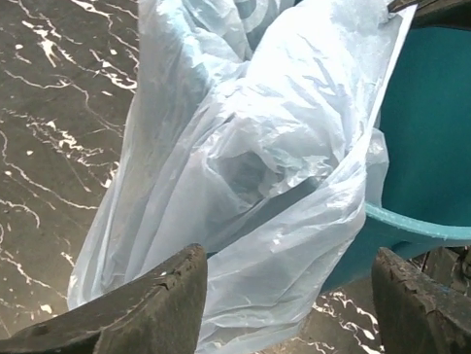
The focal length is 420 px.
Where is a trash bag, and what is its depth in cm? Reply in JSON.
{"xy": [249, 177], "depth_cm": 14.7}
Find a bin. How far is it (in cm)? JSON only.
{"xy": [469, 119], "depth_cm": 30.9}
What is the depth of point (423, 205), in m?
0.321
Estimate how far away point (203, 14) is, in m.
0.169
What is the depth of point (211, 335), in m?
0.157
